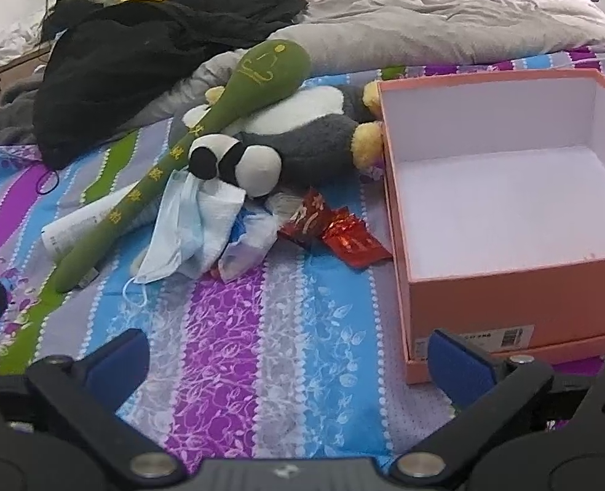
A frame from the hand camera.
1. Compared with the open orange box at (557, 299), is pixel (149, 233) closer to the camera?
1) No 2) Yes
1
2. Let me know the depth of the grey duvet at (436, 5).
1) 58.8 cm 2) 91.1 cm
2
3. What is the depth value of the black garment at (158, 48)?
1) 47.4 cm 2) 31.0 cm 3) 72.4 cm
3
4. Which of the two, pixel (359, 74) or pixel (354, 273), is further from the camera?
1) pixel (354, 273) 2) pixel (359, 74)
2
